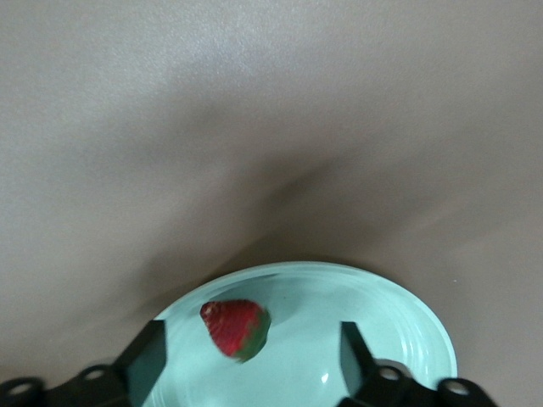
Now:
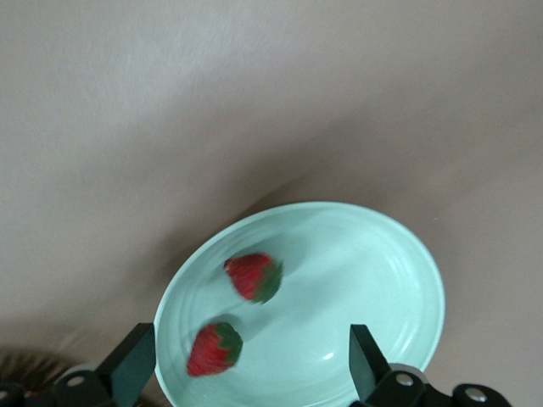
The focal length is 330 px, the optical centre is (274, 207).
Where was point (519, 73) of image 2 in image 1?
out of view
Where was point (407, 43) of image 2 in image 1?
[451, 76]
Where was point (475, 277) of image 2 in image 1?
[497, 348]
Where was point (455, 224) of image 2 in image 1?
[481, 288]
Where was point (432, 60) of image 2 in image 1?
[479, 99]
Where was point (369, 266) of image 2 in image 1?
[376, 331]
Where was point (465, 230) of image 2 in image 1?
[492, 295]
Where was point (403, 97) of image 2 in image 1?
[438, 141]
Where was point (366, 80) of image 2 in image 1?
[395, 117]
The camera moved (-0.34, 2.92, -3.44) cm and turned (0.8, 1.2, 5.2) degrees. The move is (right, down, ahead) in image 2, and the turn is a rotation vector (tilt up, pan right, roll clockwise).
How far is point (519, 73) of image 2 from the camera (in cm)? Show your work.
Match in image 1: out of view, so can't triangulate
Depth ≈ 20.8 cm
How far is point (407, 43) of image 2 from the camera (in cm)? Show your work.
Match in image 1: (451, 76)
Lens distortion: small
With the camera's turn undone = (451, 76) rotated by (-0.8, -1.2, -5.2) degrees = (429, 68)
Shift in y = 68 - 43 = 25 px
Pixels from centre = 68 - 207 = -139 px
Depth = (focal length × move down - pixels from centre × move ahead) / shift = (330 × 2.92 - (-139) × (-3.44)) / 25 = (963.6 - 478.16) / 25 = 485.44 / 25 = 19.4 cm
